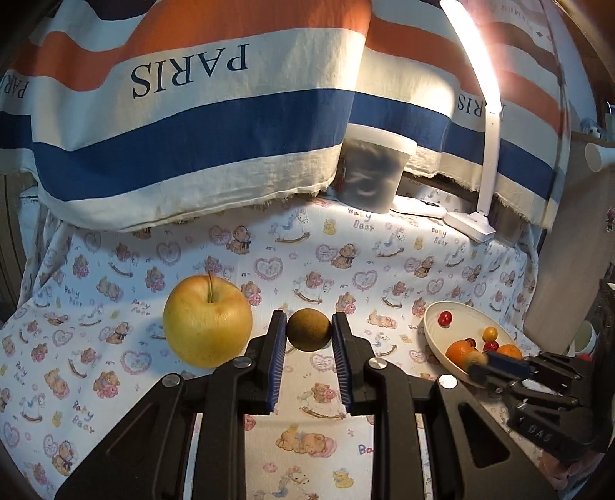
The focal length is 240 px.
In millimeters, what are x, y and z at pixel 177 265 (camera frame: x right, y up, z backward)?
(-163, -10, -268)

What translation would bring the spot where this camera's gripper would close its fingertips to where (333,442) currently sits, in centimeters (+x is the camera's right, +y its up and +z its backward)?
(2.3, -12.1, -2.2)

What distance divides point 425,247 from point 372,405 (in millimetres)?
290

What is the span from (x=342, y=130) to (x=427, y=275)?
0.801 feet

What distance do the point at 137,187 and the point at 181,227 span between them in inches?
3.16

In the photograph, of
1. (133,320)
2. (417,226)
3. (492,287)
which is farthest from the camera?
(492,287)

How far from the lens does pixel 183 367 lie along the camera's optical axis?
191mm

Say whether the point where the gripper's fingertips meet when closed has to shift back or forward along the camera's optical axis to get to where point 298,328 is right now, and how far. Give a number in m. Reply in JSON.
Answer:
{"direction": "back", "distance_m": 0.020}

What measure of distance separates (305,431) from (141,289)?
0.26m

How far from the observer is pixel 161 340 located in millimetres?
212

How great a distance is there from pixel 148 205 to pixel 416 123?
36.5cm

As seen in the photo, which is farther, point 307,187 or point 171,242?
point 171,242

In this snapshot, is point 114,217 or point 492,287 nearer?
point 114,217

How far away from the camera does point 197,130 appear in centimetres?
18.1

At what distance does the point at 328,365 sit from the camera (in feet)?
0.77

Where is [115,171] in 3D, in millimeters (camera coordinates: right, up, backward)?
(-192, 86, -168)

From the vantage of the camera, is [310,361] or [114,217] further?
[310,361]

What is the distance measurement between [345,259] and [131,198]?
0.852 ft

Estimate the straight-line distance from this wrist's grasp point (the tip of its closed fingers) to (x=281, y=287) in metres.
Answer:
0.17

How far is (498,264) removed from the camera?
0.35 meters

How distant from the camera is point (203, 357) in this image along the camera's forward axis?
0.18m

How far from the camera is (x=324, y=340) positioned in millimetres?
112

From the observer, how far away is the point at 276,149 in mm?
204

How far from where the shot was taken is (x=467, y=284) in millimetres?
354

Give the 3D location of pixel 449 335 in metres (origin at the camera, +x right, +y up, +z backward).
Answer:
(0.220, -0.121, -0.301)

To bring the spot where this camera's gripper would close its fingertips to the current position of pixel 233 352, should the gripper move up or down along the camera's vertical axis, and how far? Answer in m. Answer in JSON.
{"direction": "down", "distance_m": 0.049}

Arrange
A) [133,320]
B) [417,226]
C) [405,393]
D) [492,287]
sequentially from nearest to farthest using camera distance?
1. [405,393]
2. [133,320]
3. [417,226]
4. [492,287]
